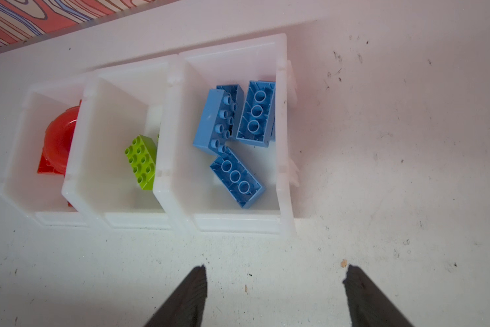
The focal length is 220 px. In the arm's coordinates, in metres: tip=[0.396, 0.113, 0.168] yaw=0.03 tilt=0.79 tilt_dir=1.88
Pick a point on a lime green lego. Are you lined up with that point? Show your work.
Lime green lego: at (141, 150)
Going straight down, the gripper lands at: (309, 243)
Gap right in the image ≈ -0.196 m
Gap up in the image ≈ 0.103 m
Image right, in the arm's axes = (cos(yaw), sin(yaw)) = (cos(0.03), sin(0.03)) = (1.000, 0.030)
Image up, in the arm's axes = (-sin(yaw), cos(yaw)) = (-0.030, 1.000)
Move = gap right · image right + gap up · image up = -0.196 · (1.000, 0.030) + 0.103 · (-0.030, 1.000) = (-0.199, 0.097) m
New position = tip + move = (0.396, 0.113) + (-0.199, 0.097) = (0.197, 0.210) m
Distance to move = √((-0.199)² + 0.097²) = 0.221 m
Lined up (within 0.02 m)? 0.221 ≥ 0.02, so no
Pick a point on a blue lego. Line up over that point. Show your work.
Blue lego: at (242, 184)
Going straight down, the gripper lands at: (309, 243)
Gap right in the image ≈ -0.068 m
Gap up in the image ≈ 0.059 m
Image right, in the arm's axes = (cos(yaw), sin(yaw)) = (cos(0.03), sin(0.03)) = (1.000, 0.030)
Image up, in the arm's axes = (-sin(yaw), cos(yaw)) = (-0.030, 1.000)
Move = gap right · image right + gap up · image up = -0.068 · (1.000, 0.030) + 0.059 · (-0.030, 1.000) = (-0.070, 0.057) m
New position = tip + move = (0.396, 0.113) + (-0.070, 0.057) = (0.326, 0.170) m
Distance to move = √((-0.070)² + 0.057²) = 0.090 m
Lined up before moving (within 0.02 m)? 0.090 ≥ 0.02, so no
